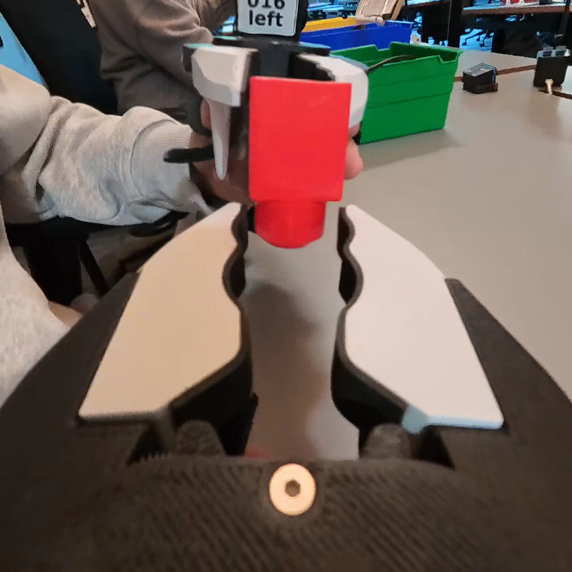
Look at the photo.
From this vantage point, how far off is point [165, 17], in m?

0.824 meters

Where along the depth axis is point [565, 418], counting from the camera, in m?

0.067 meters

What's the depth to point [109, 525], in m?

0.052 meters

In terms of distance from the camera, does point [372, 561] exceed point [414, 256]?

No

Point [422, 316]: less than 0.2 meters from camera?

Yes

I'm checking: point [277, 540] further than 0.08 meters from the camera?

No

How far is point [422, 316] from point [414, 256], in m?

0.023 meters

